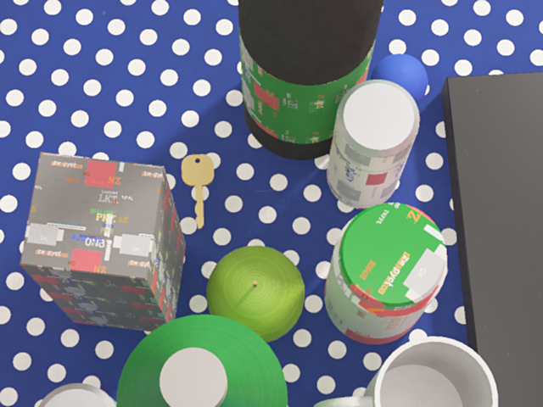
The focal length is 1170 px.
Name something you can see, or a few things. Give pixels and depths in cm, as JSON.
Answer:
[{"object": "key", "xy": [198, 179], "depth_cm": 87.2}, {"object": "box", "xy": [105, 241], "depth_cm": 66.1}]

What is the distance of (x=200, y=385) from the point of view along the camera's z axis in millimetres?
526

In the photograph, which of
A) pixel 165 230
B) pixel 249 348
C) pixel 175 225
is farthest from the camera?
pixel 175 225

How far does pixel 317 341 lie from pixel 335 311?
1.93 inches

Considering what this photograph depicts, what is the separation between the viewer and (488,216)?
837 mm

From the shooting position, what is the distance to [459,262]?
0.857m

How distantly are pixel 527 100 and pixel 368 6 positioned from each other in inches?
9.71

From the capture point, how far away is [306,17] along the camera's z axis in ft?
2.122

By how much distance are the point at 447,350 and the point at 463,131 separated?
18.0 cm

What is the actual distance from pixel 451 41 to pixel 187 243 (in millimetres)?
258

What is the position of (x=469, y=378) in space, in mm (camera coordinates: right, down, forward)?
(131, 116, 775)

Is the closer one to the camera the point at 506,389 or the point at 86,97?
the point at 506,389

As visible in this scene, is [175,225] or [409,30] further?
[409,30]

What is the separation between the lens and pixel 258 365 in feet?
1.920

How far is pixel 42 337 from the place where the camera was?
2.767 ft

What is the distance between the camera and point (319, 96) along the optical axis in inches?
29.55

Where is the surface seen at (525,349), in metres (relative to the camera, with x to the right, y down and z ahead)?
(0.176, 0.101, 0.812)

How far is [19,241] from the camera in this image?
86.2cm
